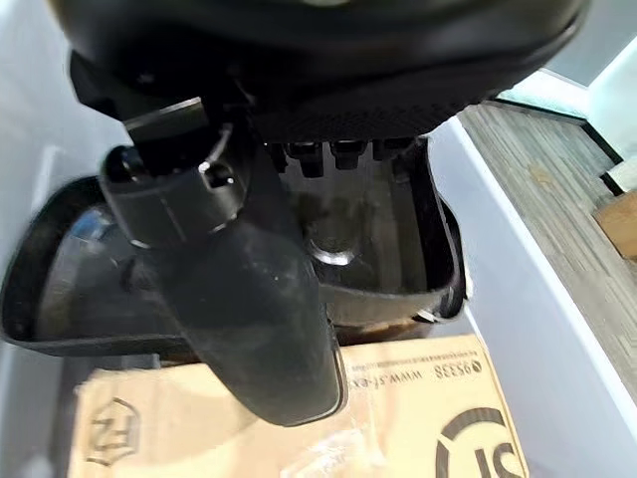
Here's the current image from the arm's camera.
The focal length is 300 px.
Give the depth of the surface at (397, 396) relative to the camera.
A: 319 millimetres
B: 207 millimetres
B: 207 millimetres
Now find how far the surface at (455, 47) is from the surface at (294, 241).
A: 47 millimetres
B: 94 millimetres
A: 47 millimetres
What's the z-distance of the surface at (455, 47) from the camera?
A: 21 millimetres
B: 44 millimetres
B: 44 millimetres
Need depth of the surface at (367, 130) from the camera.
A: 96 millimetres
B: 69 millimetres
B: 69 millimetres
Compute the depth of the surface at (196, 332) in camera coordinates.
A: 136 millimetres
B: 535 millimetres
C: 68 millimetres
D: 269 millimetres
C: 68 millimetres
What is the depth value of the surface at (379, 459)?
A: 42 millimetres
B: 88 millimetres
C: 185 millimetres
C: 185 millimetres
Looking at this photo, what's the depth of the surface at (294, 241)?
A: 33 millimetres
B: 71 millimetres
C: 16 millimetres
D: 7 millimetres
B: 71 millimetres
